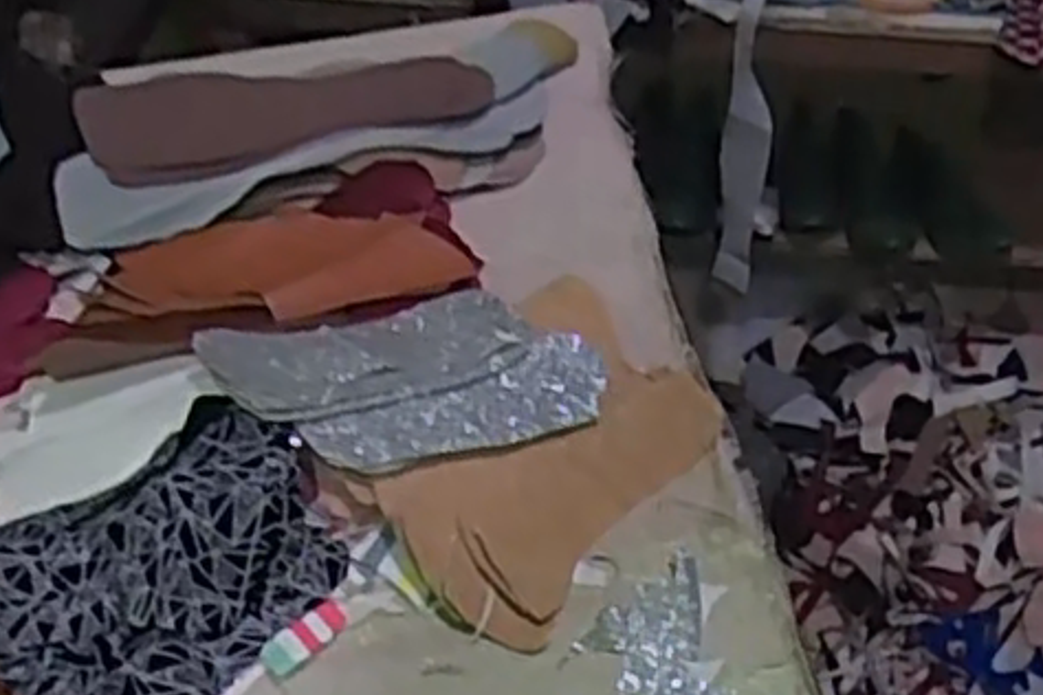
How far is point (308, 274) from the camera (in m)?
0.788
